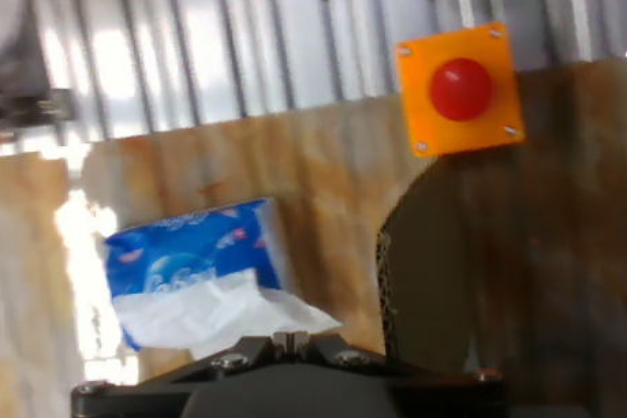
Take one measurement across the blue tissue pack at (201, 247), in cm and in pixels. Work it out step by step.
True size ≈ 14.1 cm
Edge pixels: (109, 251), (283, 244)
Size in pixels = √((283 − 109)² + (251 − 244)²) = 174 px
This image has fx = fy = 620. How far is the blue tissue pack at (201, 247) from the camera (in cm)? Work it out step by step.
Distance from the camera = focal length × true size ÷ size in pixels = 620 × 14.1 ÷ 174 = 50.2 cm
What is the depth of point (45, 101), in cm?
50.8
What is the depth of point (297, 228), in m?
0.500
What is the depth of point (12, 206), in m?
0.537
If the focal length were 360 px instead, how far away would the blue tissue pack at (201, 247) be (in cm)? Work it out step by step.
Distance from the camera = focal length × true size ÷ size in pixels = 360 × 14.1 ÷ 174 = 29.2 cm
